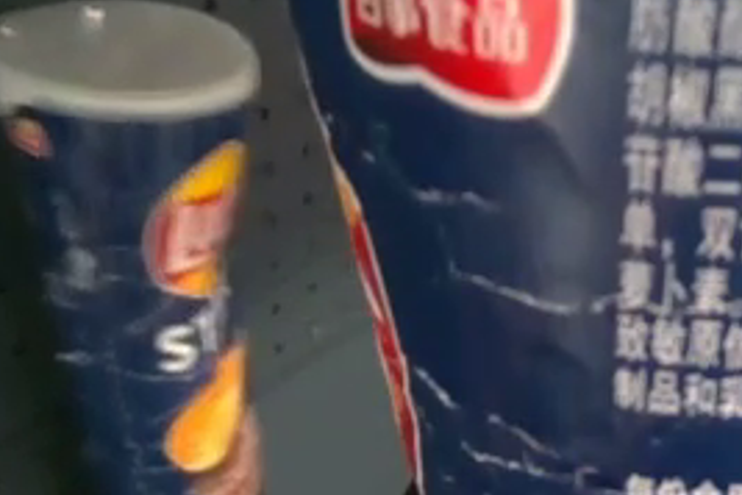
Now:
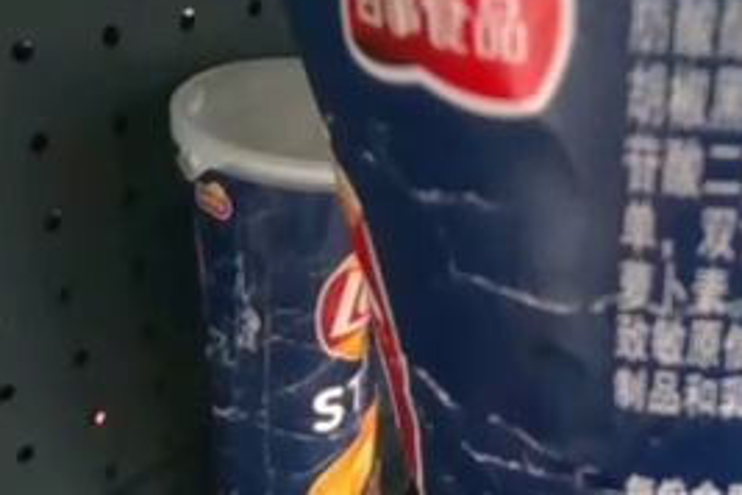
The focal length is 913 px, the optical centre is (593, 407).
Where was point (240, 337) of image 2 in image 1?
[72, 278]
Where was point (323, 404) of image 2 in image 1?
[169, 343]
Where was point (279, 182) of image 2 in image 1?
[96, 114]
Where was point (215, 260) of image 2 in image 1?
[40, 200]
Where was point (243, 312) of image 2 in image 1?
[70, 252]
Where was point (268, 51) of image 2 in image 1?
out of view
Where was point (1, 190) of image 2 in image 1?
out of view
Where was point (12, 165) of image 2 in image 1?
out of view
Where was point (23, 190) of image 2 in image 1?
out of view
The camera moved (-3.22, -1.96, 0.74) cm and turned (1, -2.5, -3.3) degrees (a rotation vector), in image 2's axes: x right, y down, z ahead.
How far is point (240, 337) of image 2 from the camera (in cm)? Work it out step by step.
Match in image 1: (72, 278)
Lens distortion: small
Corrected for the turn = (72, 278) rotated by (-1, 2.5, 3.3) degrees = (132, 269)
Disparity in x = 132 − 240 = -108 px
Pixels from centre = 132 − 593 = -461 px
Depth = (focal length × move right − pixels from centre × move ahead) / disparity = (913 × (-3.22) − (-461) × 0.74) / (-108) = (-2939.86 − (-341.14)) / (-108) = -2598.72 / (-108) = 24.1 cm
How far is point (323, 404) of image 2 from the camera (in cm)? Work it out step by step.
Match in image 1: (169, 343)
Lens distortion: small
Corrected for the turn = (169, 343) rotated by (-1, 2.5, 3.3) degrees = (221, 337)
Disparity in x = 221 − 323 = -102 px
Pixels from centre = 221 − 593 = -372 px
Depth = (focal length × move right − pixels from centre × move ahead) / disparity = (913 × (-3.22) − (-372) × 0.74) / (-102) = (-2939.86 − (-275.28)) / (-102) = -2664.58 / (-102) = 26.1 cm
